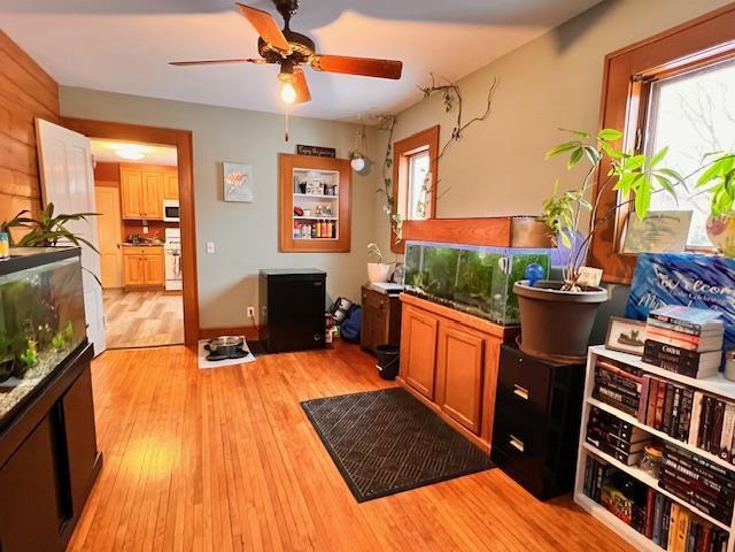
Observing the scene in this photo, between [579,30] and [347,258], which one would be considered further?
[347,258]

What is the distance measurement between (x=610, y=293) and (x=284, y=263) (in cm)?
334

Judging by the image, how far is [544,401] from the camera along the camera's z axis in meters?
1.84

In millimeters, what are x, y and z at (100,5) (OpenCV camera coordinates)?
(-1537, -1557, 2209)

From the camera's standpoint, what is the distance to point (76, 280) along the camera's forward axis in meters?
1.83

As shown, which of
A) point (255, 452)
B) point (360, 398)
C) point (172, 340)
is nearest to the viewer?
point (255, 452)

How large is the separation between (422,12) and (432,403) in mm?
2494

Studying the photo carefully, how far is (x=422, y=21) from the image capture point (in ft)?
7.60

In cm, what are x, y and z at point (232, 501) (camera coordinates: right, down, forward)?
(-64, 107, 182)

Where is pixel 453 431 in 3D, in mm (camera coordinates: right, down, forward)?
(549, 998, 2461)

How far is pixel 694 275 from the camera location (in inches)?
64.1

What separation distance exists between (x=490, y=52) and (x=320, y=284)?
8.29 ft

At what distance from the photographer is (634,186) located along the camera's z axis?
1635 millimetres

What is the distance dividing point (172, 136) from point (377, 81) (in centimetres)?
216

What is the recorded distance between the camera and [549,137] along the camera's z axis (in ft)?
7.95

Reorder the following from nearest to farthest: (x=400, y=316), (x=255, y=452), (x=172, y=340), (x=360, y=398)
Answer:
(x=255, y=452), (x=360, y=398), (x=400, y=316), (x=172, y=340)

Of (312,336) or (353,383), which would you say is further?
(312,336)

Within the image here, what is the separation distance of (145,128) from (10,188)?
1.42m

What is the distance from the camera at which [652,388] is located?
154 centimetres

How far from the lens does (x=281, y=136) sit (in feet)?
14.2

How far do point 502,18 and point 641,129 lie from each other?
1033 mm

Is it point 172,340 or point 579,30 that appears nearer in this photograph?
point 579,30

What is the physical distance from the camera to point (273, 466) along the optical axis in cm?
209
